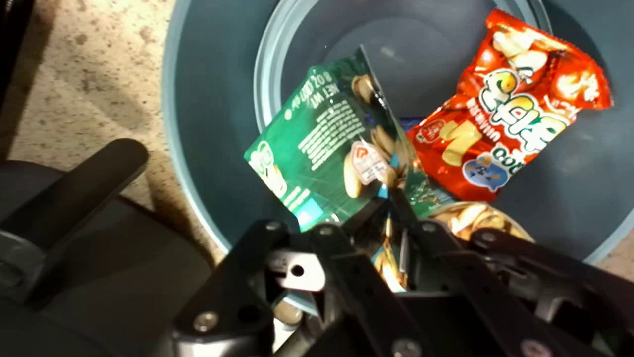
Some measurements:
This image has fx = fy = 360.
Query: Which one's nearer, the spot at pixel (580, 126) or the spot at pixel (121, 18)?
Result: spot at pixel (580, 126)
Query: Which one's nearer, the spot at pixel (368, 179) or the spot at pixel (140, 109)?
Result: spot at pixel (368, 179)
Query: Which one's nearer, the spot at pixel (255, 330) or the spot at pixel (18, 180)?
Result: spot at pixel (255, 330)
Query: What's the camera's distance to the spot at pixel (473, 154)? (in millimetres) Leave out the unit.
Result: 271
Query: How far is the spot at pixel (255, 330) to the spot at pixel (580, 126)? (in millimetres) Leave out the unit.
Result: 270
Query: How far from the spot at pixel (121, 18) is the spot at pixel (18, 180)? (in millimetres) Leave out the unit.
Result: 164
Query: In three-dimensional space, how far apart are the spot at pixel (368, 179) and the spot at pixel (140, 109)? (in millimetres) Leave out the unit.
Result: 256
